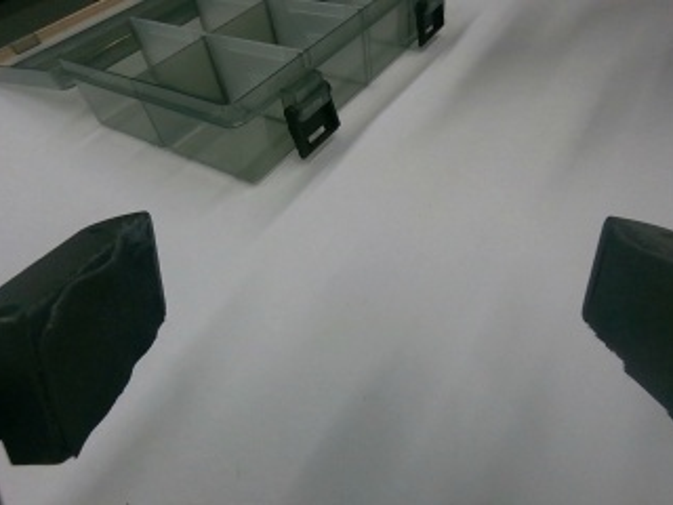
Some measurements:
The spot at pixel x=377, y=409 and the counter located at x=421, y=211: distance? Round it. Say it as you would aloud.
eight centimetres
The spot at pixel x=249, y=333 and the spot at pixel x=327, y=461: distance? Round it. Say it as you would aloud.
five centimetres
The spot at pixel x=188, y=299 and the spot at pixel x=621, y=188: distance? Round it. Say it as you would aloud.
seventeen centimetres
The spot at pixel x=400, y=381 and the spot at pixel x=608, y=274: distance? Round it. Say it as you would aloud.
seven centimetres
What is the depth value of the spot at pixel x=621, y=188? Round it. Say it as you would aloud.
eighteen centimetres
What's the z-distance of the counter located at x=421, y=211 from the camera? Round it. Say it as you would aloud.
eighteen centimetres
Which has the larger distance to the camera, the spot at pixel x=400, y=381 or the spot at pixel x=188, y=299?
the spot at pixel x=188, y=299
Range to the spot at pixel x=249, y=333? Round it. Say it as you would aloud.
sixteen centimetres
